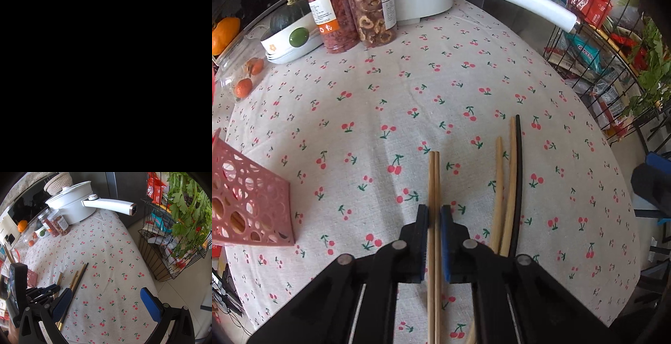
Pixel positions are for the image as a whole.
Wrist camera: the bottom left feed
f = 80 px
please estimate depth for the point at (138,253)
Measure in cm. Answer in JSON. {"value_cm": 22.2}
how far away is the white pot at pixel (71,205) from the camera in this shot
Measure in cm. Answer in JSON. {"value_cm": 23.5}
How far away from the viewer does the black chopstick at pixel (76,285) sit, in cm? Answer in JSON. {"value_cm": 20.8}
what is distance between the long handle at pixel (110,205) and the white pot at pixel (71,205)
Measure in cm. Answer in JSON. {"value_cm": 16.1}
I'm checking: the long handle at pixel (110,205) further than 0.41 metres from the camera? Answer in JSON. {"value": false}
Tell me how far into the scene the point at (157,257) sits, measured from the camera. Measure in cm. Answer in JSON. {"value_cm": 33.5}
